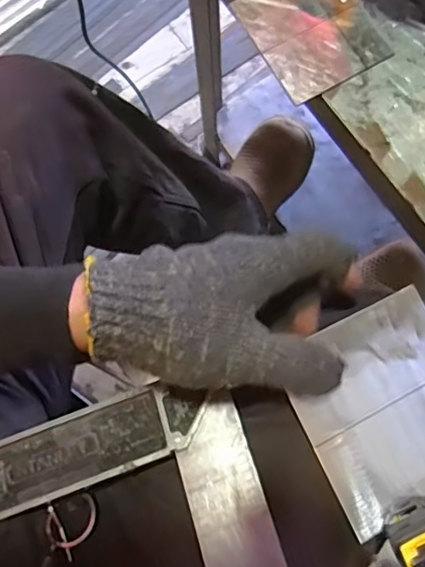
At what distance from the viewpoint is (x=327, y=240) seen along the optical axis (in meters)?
0.305

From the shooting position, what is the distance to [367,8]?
0.444 m

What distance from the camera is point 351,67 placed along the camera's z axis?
433mm

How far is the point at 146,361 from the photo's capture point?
0.911ft

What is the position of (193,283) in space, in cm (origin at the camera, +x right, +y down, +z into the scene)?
(-0.9, 0.0, 28.2)

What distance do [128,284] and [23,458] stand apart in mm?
156

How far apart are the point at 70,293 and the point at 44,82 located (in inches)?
8.65

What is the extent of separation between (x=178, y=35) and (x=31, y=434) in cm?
89.8

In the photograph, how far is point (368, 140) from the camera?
42.8 centimetres

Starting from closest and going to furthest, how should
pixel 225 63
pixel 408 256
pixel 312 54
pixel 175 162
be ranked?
pixel 312 54 < pixel 175 162 < pixel 408 256 < pixel 225 63

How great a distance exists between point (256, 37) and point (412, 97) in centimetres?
14.0

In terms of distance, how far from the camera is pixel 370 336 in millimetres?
325

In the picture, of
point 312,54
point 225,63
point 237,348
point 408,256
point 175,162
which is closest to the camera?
point 237,348

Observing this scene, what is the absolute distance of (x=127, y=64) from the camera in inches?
40.84

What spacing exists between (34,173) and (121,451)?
0.693 ft

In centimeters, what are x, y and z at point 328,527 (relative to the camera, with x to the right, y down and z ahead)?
(6.5, 13.6, 31.2)

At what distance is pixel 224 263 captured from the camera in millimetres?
287

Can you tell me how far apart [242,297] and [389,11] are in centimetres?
32.2

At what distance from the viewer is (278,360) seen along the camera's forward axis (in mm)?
281

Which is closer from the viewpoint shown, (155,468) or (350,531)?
(350,531)

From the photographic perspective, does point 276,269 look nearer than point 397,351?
Yes

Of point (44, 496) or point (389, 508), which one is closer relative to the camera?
point (389, 508)

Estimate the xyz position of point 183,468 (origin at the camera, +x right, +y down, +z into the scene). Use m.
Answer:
(-0.017, 0.111, 0.342)
